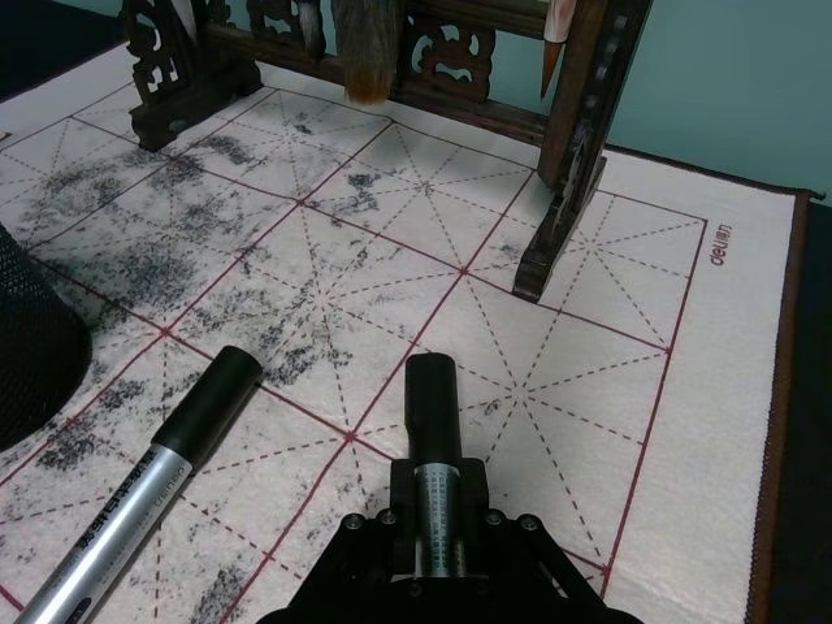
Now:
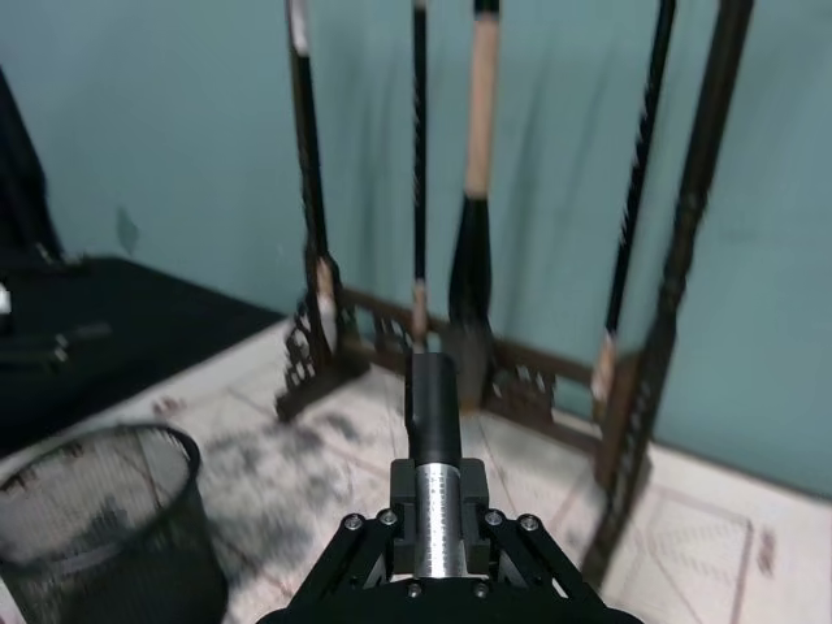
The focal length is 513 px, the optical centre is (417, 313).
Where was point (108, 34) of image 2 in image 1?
out of view
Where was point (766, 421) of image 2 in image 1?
[731, 119]
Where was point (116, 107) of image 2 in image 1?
out of view
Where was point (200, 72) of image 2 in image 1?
out of view
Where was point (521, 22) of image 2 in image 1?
out of view
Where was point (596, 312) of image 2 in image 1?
hidden
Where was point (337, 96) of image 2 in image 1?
out of view
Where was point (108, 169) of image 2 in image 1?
out of view
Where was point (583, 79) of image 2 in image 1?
out of view
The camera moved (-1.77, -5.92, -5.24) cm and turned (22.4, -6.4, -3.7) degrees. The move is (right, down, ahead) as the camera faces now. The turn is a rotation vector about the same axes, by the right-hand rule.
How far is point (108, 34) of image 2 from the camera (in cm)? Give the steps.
Same point in image 1: out of view, so can't triangulate
Depth by eye ≈ 57.8 cm
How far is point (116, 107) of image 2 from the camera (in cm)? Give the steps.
Same point in image 1: out of view, so can't triangulate
Depth by eye ≈ 63.0 cm
